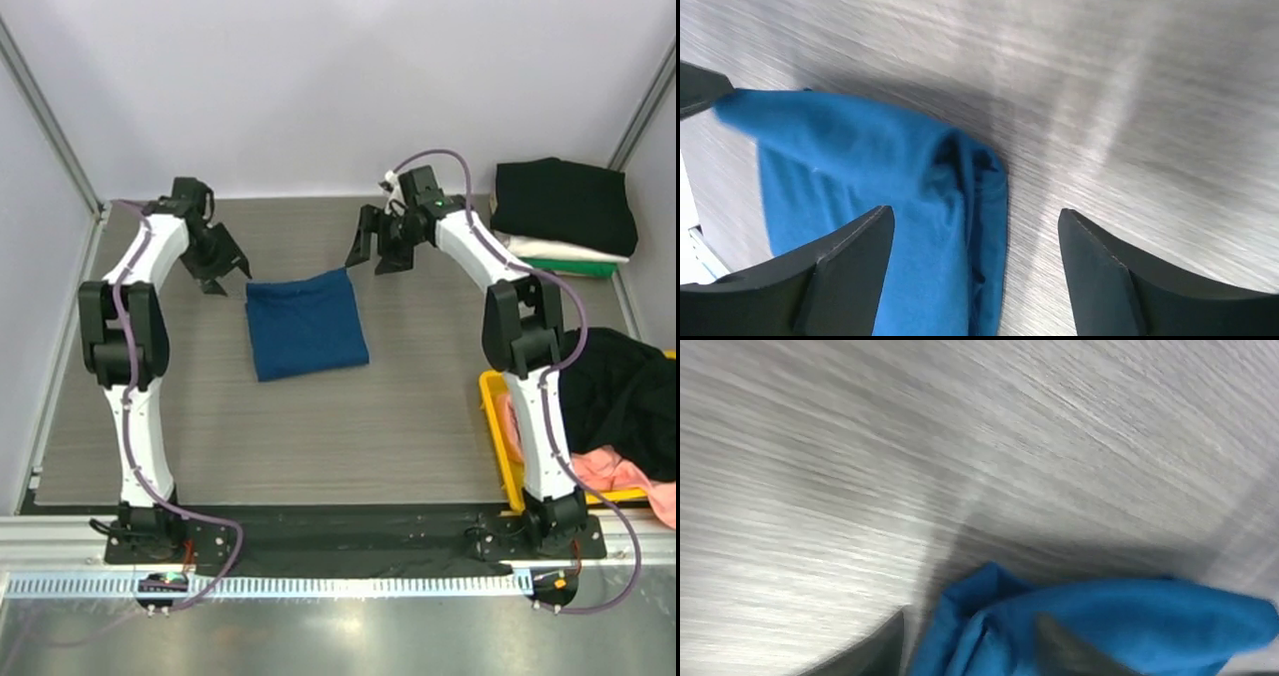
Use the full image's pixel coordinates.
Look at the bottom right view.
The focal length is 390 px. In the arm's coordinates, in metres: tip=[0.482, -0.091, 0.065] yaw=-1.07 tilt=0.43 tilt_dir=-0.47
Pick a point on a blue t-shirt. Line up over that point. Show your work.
Blue t-shirt: at (1141, 622)
Spot straight below the gripper: (938, 545)
Gap right in the picture ~ 0.093 m
Gap up in the picture ~ -0.040 m
Picture right, in the arm's axes = (cos(yaw), sin(yaw)) = (cos(-1.07), sin(-1.07)) = (0.480, -0.877)
Picture up, in the arm's axes = (-sin(yaw), cos(yaw)) = (0.877, 0.480)
Move = gap right * picture right + gap up * picture up = 0.093 * (0.480, -0.877) + (-0.040) * (0.877, 0.480) = (0.010, -0.101) m
Goal = tip + move = (0.482, -0.091) + (0.010, -0.101) = (0.492, -0.192) m
Length of the move = sqrt(0.010**2 + (-0.101)**2) = 0.101 m
Lined up before moving (within 0.02 m)? 0.101 >= 0.02, so no
